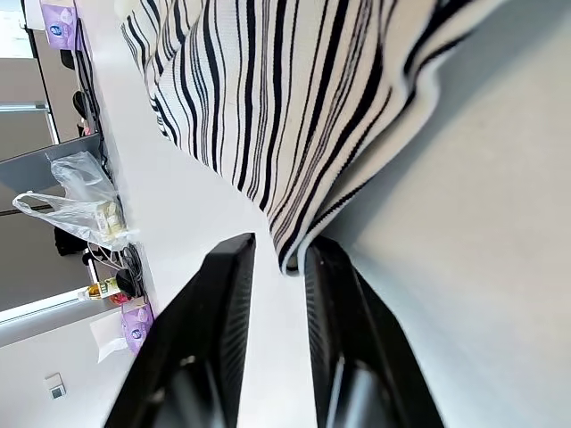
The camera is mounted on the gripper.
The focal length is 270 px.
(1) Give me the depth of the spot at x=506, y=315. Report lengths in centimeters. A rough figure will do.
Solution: 6
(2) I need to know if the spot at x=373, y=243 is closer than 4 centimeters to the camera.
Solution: No.
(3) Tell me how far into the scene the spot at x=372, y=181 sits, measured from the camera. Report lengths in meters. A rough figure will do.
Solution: 0.07
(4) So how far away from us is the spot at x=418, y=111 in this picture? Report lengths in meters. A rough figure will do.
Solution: 0.06
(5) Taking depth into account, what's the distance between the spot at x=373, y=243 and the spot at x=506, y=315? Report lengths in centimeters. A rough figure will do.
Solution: 3
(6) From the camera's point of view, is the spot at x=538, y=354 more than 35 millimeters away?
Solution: Yes.
